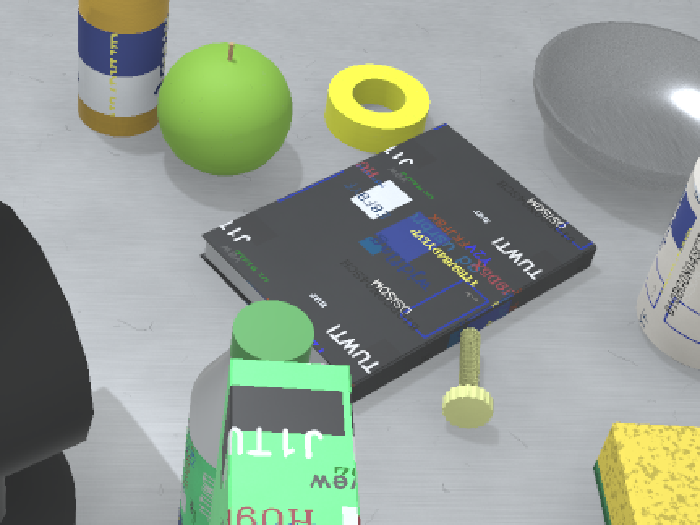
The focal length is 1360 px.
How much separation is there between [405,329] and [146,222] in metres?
0.155

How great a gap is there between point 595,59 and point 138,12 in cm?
30.0

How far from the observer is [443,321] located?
68.3 cm

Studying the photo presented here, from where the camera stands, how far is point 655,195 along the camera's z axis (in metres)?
0.802

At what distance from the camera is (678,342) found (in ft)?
2.278

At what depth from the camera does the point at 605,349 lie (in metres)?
0.708

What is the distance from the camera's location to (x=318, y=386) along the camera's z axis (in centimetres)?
44.6

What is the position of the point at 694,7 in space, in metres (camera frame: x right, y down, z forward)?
(0.239, -0.177, 0.954)

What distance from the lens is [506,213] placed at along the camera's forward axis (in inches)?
29.45

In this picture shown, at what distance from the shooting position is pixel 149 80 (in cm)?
75.1

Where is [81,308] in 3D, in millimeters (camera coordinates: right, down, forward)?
(-134, 23, 675)

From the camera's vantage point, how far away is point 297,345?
492mm

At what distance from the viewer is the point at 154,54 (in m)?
0.741

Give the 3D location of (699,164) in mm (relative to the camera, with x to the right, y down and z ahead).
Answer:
(168, -47, 663)
